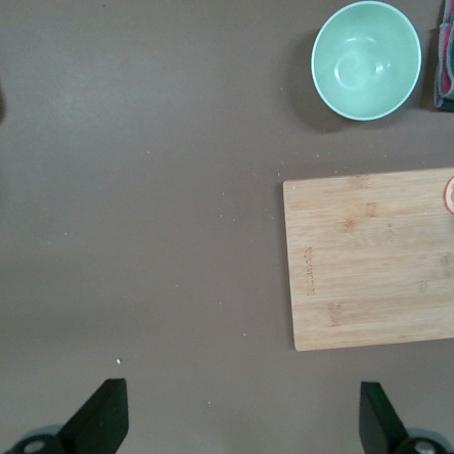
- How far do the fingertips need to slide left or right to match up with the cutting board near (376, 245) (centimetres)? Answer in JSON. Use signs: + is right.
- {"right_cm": 15.0}
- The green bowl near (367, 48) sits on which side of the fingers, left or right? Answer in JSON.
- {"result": "right"}
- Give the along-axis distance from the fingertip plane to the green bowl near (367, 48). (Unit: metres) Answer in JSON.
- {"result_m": 0.322}
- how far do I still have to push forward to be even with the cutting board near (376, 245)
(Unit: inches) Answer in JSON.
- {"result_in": 14.1}
